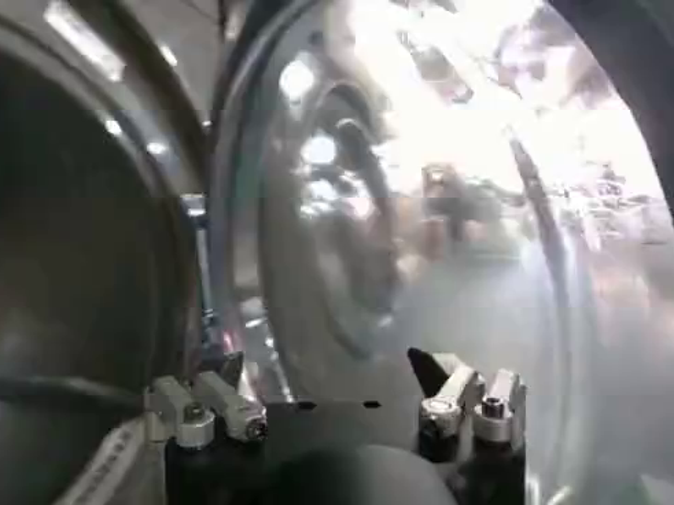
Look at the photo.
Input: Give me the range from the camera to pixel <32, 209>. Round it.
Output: around 79cm
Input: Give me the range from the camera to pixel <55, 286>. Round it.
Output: around 79cm
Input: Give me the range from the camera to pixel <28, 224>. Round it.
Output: around 80cm
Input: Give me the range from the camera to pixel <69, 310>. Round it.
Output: around 78cm
